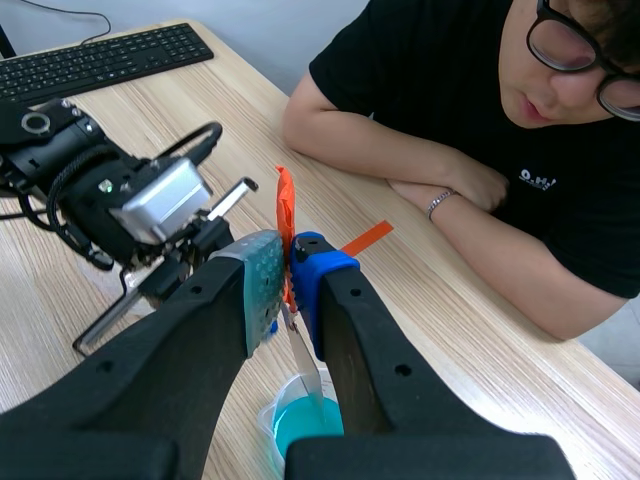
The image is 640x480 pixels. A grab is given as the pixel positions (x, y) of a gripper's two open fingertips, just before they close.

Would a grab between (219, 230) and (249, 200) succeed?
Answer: No

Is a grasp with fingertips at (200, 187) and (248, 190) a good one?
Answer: No

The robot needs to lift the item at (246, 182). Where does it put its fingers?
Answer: [[199, 252], [265, 183]]

